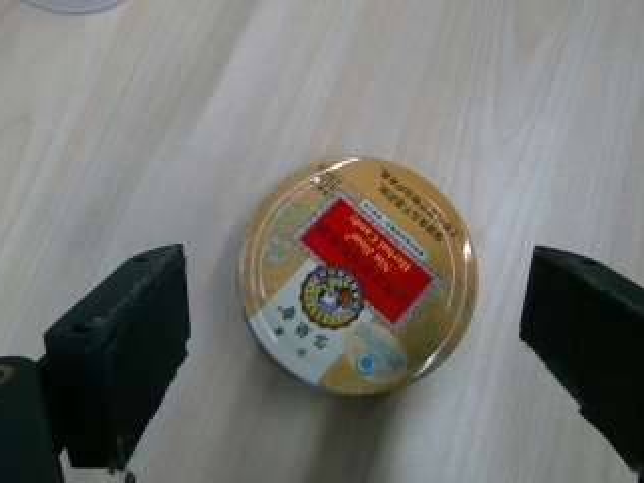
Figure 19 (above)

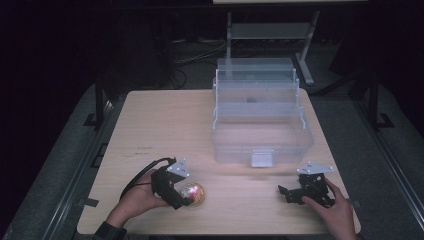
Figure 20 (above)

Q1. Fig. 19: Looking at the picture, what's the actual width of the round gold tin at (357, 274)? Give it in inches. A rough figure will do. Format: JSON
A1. {"estimate_in": 3}

